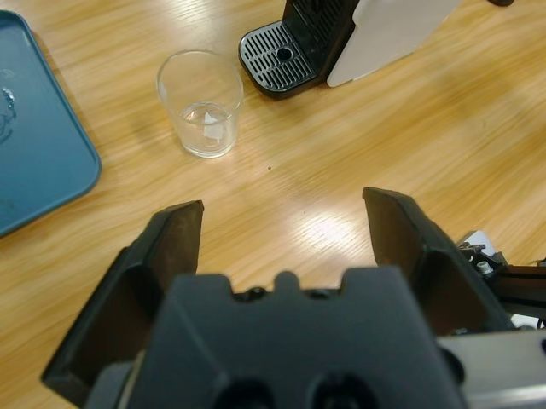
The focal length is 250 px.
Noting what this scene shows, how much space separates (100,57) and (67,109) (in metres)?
0.073

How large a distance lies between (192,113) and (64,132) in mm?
133

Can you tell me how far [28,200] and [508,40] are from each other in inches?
29.54

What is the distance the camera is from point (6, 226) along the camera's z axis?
240 mm

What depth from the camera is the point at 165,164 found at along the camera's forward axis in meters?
0.282

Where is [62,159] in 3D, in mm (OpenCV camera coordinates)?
(-224, -63, 259)

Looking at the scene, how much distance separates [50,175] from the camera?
255mm

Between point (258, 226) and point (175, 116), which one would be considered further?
point (258, 226)

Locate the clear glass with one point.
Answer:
(202, 104)

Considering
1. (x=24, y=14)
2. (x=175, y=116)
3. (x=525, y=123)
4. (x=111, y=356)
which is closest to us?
(x=111, y=356)

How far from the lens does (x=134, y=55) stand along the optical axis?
11.45 inches

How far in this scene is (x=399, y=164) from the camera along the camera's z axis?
1.137ft

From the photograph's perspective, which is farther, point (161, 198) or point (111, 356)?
point (161, 198)

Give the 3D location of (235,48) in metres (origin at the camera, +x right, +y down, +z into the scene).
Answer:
(-0.054, -0.219, 0.319)

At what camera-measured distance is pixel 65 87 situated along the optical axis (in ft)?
0.888

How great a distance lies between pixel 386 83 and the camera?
1.184 feet

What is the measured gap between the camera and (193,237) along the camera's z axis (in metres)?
0.114

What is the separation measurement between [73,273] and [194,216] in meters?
0.220
